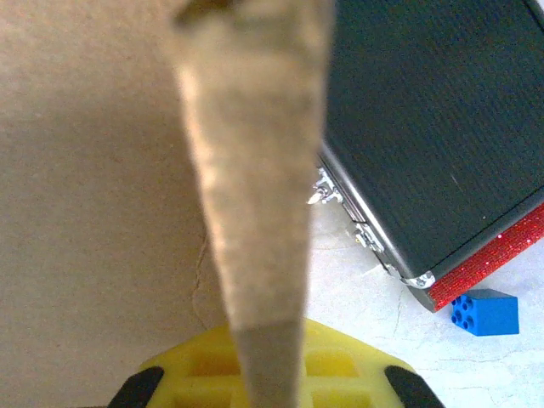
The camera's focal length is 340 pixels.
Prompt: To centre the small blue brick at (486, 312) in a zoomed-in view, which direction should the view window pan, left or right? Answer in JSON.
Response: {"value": "right"}

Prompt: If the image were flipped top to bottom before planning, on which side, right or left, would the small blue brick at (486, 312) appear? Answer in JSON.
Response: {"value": "right"}

